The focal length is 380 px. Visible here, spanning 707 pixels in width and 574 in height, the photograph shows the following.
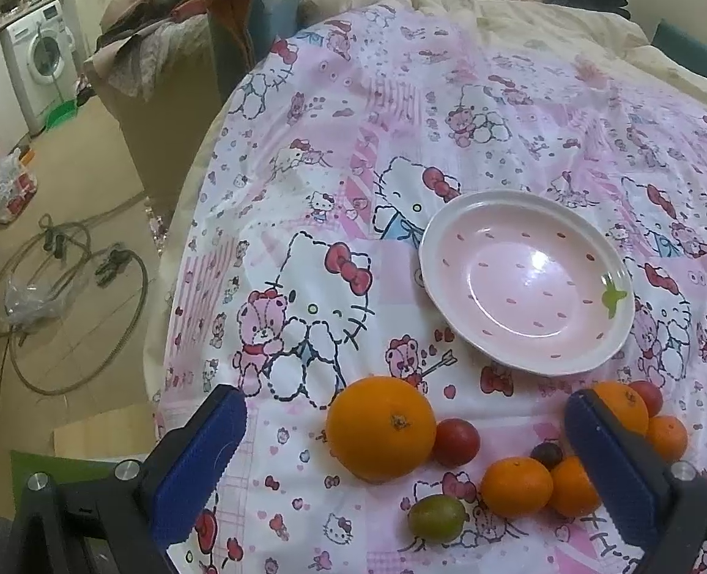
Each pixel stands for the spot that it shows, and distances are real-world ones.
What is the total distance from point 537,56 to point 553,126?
0.36 meters

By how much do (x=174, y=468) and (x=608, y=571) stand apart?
0.808 ft

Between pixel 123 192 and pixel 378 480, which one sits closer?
pixel 378 480

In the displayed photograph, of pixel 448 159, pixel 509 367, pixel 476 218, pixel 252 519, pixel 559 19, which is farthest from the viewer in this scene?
pixel 559 19

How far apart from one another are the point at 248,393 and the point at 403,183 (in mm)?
255

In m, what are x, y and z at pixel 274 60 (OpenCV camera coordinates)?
(-0.109, -0.284, 0.410)

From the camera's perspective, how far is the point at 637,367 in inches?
9.79

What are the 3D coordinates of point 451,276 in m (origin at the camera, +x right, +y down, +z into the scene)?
(0.082, -0.009, 0.310)

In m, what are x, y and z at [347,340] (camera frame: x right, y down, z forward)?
(-0.004, 0.037, 0.261)

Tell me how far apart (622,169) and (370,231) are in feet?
1.26

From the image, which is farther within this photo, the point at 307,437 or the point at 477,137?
the point at 477,137

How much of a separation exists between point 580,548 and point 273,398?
0.23m

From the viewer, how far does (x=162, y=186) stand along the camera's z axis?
869mm

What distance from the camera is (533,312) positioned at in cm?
29.4

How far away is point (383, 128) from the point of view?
42.5 cm

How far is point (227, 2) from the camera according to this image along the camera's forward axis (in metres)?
0.35

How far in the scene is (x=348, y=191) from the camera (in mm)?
347

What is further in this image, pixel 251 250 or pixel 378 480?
pixel 251 250

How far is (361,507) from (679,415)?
0.878 ft

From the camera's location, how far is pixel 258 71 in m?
0.40

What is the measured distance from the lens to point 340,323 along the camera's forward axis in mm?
266

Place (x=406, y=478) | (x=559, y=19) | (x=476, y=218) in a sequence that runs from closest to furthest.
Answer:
(x=406, y=478) < (x=476, y=218) < (x=559, y=19)

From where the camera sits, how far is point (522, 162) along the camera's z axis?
39.2 centimetres
